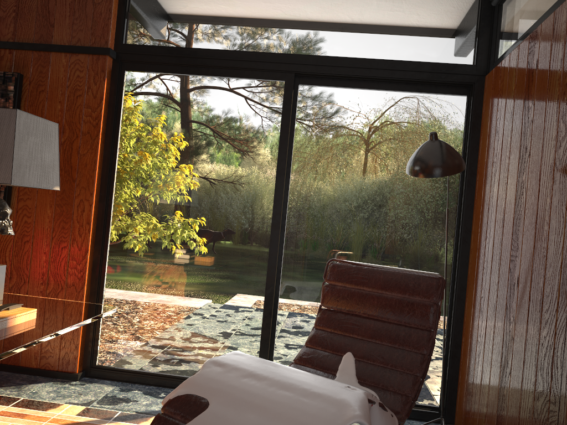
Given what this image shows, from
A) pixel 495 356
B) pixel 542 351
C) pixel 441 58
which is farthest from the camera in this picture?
pixel 441 58

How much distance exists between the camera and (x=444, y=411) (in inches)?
108

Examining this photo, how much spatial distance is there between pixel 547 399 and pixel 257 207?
175 cm

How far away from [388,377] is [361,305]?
0.37 m

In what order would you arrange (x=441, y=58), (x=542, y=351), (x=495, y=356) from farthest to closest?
(x=441, y=58) → (x=495, y=356) → (x=542, y=351)

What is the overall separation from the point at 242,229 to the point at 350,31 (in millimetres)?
1316

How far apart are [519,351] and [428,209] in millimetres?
1065

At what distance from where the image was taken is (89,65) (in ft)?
9.60

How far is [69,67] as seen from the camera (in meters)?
2.94

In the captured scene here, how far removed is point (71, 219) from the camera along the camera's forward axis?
9.58 feet

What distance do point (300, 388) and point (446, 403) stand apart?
1.58 meters

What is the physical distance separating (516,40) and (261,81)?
1368mm

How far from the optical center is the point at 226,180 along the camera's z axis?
2.91 metres

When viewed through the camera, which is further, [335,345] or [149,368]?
[149,368]

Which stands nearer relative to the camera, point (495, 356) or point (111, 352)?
point (495, 356)

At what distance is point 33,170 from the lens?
1.87 meters

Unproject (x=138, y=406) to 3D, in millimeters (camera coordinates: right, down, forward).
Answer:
(-769, 1027, 2598)

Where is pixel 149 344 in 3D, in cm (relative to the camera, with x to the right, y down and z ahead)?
(-80, 79, 294)

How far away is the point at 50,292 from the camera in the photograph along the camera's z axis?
9.59ft

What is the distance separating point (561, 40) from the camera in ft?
5.99

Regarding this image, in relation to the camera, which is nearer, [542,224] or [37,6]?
[542,224]

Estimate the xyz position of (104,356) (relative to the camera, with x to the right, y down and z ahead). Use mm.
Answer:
(-1078, 870, 2963)

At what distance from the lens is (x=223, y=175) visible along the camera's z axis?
2.92 m
